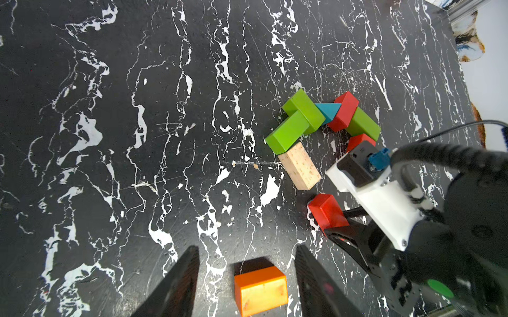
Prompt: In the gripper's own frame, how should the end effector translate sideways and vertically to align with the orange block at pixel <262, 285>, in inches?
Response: Aligning the claw with the orange block at pixel <262, 285> in the tool frame takes 0.6 in to the right and 5.1 in down.

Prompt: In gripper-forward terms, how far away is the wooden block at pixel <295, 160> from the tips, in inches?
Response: 6.1 in ahead.

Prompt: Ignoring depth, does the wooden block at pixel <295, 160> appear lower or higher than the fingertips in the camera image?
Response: In the camera image, the wooden block at pixel <295, 160> appears higher than the fingertips.

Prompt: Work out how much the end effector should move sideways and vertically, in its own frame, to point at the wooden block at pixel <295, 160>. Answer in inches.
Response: To line the gripper up with the wooden block at pixel <295, 160> in its own frame, it should move 2.6 in to the right and 1.1 in down.

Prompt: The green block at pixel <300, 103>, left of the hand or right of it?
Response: Easy: right.

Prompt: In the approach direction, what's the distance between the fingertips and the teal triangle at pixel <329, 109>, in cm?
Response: Around 21.8 cm forward.

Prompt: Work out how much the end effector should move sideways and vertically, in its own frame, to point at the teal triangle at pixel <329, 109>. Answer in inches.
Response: It's 5.0 in to the right and 0.9 in up in the gripper's frame.

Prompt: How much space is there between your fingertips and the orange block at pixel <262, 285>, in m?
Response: About 0.141 m.

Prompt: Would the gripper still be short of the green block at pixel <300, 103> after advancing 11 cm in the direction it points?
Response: yes

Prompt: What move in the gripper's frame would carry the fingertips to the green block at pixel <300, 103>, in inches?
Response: In the gripper's own frame, the offset from the fingertips to the green block at pixel <300, 103> is 3.1 in to the right, 1.3 in up and 8.1 in forward.

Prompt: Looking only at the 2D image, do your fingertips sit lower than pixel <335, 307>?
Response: No.

